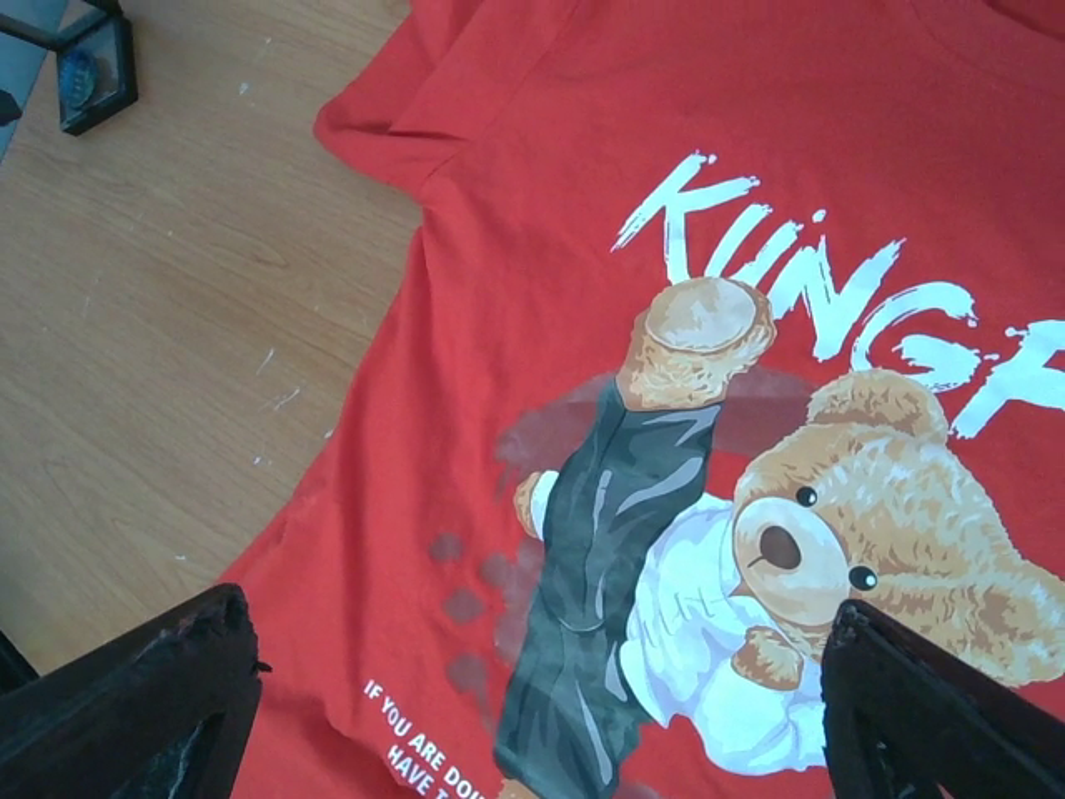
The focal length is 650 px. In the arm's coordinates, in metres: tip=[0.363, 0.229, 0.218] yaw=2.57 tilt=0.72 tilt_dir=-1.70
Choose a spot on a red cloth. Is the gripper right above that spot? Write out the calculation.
Red cloth: at (892, 129)
Spot straight below the gripper: (713, 538)
Gap right in the image ~ 0.085 m
Gap up in the image ~ 0.171 m
Image right, in the arm's axes = (cos(yaw), sin(yaw)) = (cos(2.57), sin(2.57)) = (-0.841, 0.541)
Image up, in the arm's axes = (-sin(yaw), cos(yaw)) = (-0.541, -0.841)
Move = gap right * image right + gap up * image up = 0.085 * (-0.841, 0.541) + 0.171 * (-0.541, -0.841) = (-0.164, -0.098) m
Target = tip + move = (0.363, 0.229) + (-0.164, -0.098) = (0.199, 0.131) m
Length of the move = sqrt((-0.164)**2 + (-0.098)**2) = 0.191 m
Lined up (within 0.02 m)? 0.191 >= 0.02, so no
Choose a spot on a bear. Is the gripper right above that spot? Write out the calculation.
Bear: at (686, 603)
Spot straight below the gripper: (713, 538)
Gap right in the image ~ -0.013 m
Gap up in the image ~ -0.028 m
Image right, in the arm's axes = (cos(yaw), sin(yaw)) = (cos(2.57), sin(2.57)) = (-0.841, 0.541)
Image up, in the arm's axes = (-sin(yaw), cos(yaw)) = (-0.541, -0.841)
Move = gap right * image right + gap up * image up = -0.013 * (-0.841, 0.541) + (-0.028) * (-0.541, -0.841) = (0.026, 0.017) m
Target = tip + move = (0.363, 0.229) + (0.026, 0.017) = (0.389, 0.246) m
Length of the move = sqrt(0.026**2 + 0.017**2) = 0.031 m
Lined up (within 0.02 m)? 0.031 >= 0.02, so no
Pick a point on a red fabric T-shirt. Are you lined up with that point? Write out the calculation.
Red fabric T-shirt: at (852, 158)
Spot straight below the gripper: (713, 538)
Gap right in the image ~ 0.068 m
Gap up in the image ~ 0.162 m
Image right, in the arm's axes = (cos(yaw), sin(yaw)) = (cos(2.57), sin(2.57)) = (-0.841, 0.541)
Image up, in the arm's axes = (-sin(yaw), cos(yaw)) = (-0.541, -0.841)
Move = gap right * image right + gap up * image up = 0.068 * (-0.841, 0.541) + 0.162 * (-0.541, -0.841) = (-0.145, -0.099) m
Target = tip + move = (0.363, 0.229) + (-0.145, -0.099) = (0.218, 0.130) m
Length of the move = sqrt((-0.145)**2 + (-0.099)**2) = 0.176 m
Lined up (within 0.02 m)? 0.176 >= 0.02, so no
